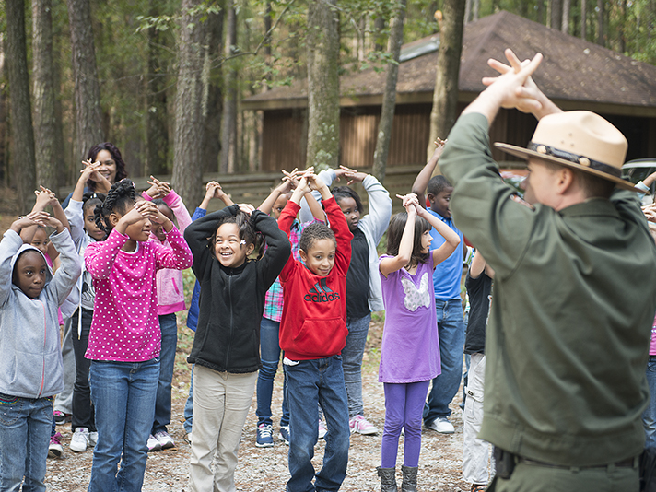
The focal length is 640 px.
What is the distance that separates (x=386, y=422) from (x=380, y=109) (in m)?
15.6

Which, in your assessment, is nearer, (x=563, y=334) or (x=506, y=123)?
(x=563, y=334)

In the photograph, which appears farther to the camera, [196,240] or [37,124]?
[37,124]

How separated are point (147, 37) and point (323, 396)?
1553 centimetres

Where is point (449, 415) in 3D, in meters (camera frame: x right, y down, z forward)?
(1.17, 1.64, 6.21)

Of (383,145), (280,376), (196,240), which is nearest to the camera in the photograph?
(196,240)

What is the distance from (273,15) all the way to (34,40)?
421cm

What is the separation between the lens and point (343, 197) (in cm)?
553

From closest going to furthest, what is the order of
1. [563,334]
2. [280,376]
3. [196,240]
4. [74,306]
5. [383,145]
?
[563,334]
[196,240]
[74,306]
[280,376]
[383,145]

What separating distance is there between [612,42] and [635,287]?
137ft

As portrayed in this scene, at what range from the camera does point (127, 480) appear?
4.05 m

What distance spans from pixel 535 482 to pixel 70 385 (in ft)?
16.0

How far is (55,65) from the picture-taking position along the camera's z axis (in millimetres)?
19059

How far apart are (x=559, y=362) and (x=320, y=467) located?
11.4 ft

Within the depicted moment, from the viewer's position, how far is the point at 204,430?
4104 millimetres

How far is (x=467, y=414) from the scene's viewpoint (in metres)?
4.64

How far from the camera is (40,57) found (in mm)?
11057

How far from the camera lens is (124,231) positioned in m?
3.94

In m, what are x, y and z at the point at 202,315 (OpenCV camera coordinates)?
(-0.82, 0.45, 4.18)

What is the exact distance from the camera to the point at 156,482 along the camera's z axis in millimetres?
4818

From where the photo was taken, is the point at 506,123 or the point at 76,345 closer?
the point at 76,345

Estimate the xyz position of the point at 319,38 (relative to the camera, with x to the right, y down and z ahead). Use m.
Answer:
(-0.13, -3.17, 9.79)

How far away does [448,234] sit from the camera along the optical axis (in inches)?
184
